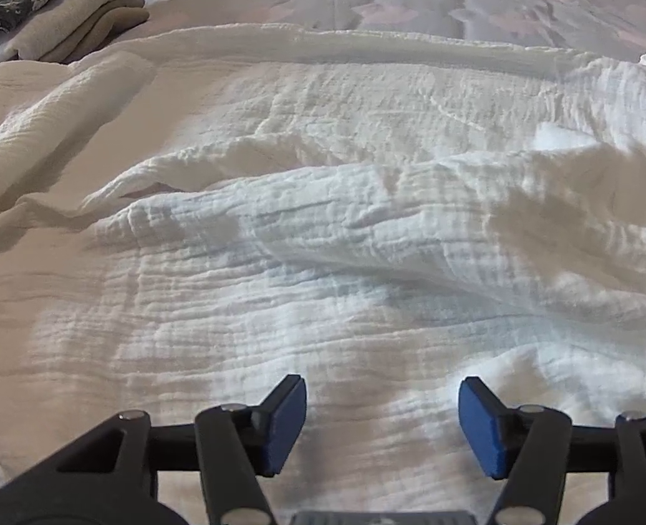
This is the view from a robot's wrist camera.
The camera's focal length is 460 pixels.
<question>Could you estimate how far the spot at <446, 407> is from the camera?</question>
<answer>~174 mm.</answer>
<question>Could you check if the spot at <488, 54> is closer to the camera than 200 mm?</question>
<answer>No.</answer>
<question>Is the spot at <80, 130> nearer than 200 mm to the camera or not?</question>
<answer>No.</answer>
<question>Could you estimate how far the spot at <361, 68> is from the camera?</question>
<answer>~385 mm.</answer>
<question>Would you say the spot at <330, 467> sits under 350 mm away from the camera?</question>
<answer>Yes.</answer>
